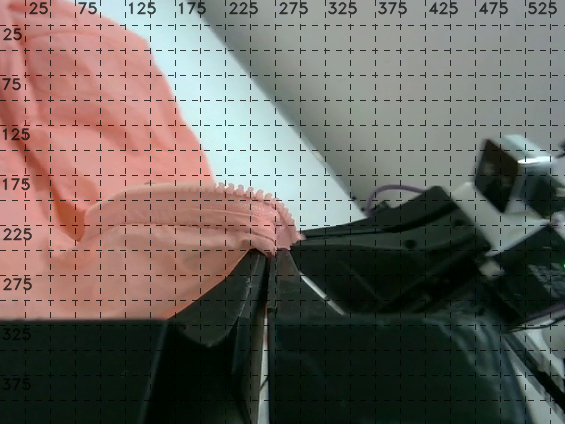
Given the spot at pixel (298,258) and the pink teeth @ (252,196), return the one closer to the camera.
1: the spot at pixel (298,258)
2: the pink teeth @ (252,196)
2
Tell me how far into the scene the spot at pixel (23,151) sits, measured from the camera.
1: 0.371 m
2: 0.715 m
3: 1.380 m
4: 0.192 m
1
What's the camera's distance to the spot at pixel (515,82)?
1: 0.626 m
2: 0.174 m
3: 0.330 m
1
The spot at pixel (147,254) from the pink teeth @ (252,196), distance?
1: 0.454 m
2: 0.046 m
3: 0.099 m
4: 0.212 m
2
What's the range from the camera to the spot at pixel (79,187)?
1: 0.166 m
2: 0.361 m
2
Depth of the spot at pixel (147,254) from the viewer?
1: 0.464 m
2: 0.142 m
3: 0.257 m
2
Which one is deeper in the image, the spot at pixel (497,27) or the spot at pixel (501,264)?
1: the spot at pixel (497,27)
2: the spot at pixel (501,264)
1
